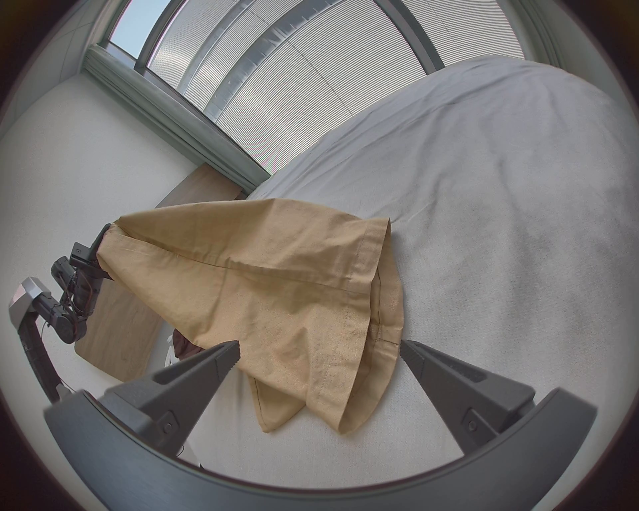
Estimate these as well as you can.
**Question:** What is the Euclidean distance between the spot at pixel (450,148) and the spot at pixel (299,337) in millimeters? Leave out the unit.
**Answer:** 335

**Question:** Which is further off, the spot at pixel (266,183) or the spot at pixel (193,247)?
**Answer:** spot at pixel (266,183)

**Question:** Give the depth of the spot at pixel (343,348) relative to the camera. Answer in millimeters. Leave out the unit.
**Answer:** 131

**Question:** Looking at this photo, what's the depth of the spot at pixel (299,337) in millimeters? Leave out the unit.
**Answer:** 155

**Question:** How far do you reckon the spot at pixel (283,387) is from the spot at pixel (266,183) in millimeters? Leave out the unit.
**Answer:** 1235

